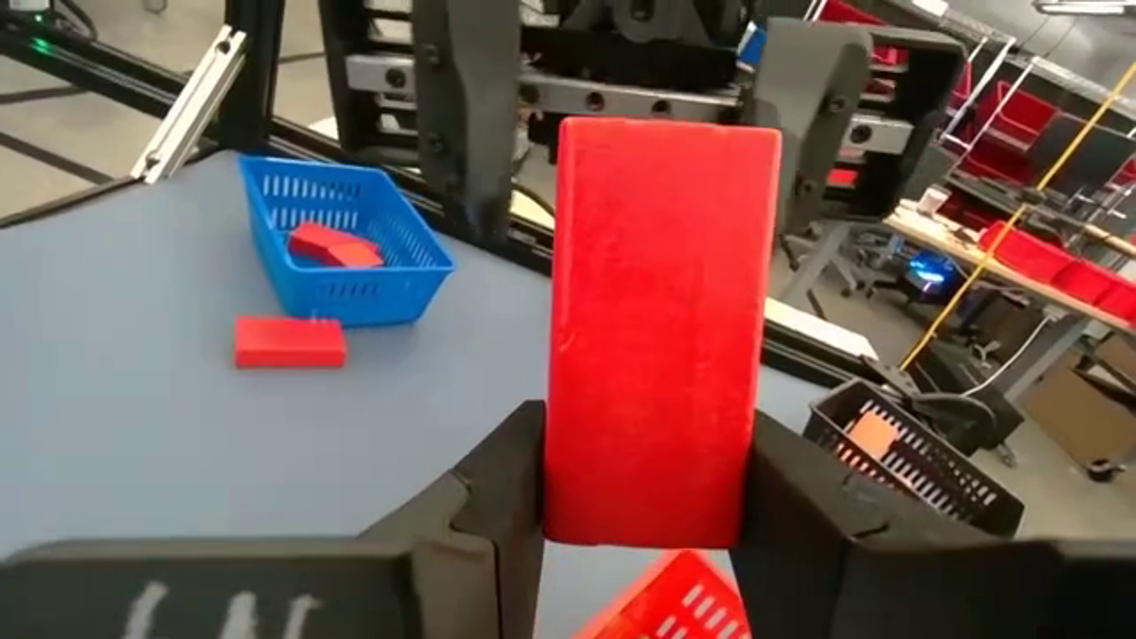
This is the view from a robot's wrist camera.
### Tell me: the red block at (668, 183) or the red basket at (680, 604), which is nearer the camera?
the red block

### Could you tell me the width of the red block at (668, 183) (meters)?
~0.028 meters

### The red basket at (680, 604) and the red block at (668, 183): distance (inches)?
~9.9 inches

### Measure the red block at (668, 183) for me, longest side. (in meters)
~0.060 meters

